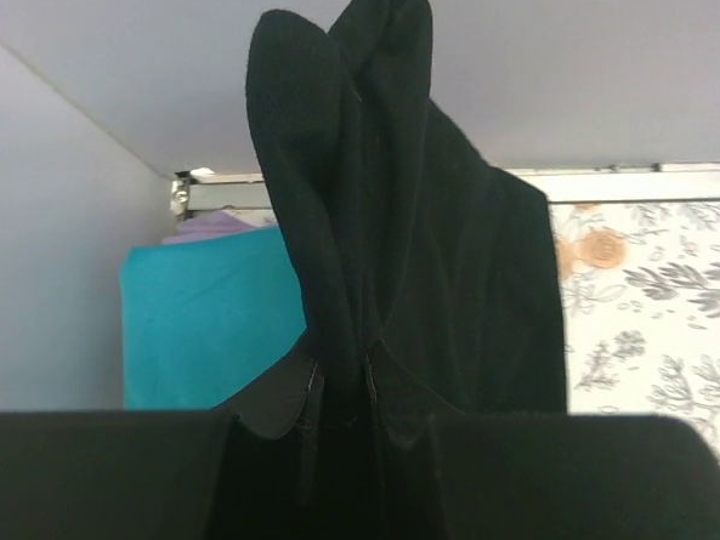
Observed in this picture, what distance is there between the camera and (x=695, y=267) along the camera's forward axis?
1.040ft

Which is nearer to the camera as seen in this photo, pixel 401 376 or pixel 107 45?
pixel 401 376

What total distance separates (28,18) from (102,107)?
0.239ft

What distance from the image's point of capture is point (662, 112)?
0.287 m

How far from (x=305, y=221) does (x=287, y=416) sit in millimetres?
56

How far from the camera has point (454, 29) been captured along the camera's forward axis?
22.4 cm

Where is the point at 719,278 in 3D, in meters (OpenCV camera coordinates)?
(0.235, 0.006, 0.313)

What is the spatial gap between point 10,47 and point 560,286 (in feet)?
1.117

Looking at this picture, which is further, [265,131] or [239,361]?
[239,361]

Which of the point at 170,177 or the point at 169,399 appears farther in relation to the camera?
the point at 170,177

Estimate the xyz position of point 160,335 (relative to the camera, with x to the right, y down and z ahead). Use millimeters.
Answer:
(-124, 41, 293)

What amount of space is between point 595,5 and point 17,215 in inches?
11.64

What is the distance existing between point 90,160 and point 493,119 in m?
0.257

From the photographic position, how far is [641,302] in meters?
0.315

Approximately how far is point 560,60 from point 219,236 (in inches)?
9.14

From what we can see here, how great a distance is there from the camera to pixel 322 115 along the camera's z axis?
0.119 m

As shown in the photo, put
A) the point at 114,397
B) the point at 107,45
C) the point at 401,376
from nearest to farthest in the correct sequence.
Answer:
the point at 401,376 → the point at 107,45 → the point at 114,397

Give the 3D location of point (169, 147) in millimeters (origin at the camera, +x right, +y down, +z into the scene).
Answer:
(-137, -88, 338)

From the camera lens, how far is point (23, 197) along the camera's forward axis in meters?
0.245

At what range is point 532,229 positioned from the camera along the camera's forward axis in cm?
32.0

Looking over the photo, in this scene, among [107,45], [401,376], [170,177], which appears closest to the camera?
[401,376]

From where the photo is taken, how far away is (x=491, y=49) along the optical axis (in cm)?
23.7

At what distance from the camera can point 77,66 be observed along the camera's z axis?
0.814 feet
